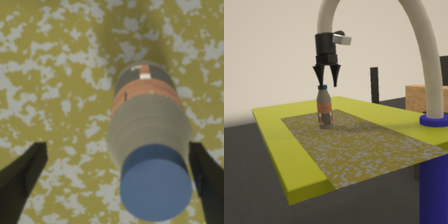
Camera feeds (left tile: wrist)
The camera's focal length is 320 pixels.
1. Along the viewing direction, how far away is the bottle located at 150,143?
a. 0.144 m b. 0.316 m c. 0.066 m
a
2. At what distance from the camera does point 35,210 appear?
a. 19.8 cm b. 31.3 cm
b
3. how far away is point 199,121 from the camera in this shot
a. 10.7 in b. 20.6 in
a
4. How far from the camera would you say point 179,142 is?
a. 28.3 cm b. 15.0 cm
b
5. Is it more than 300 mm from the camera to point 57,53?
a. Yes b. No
b
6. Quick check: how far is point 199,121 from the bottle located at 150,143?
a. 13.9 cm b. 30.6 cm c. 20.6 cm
a
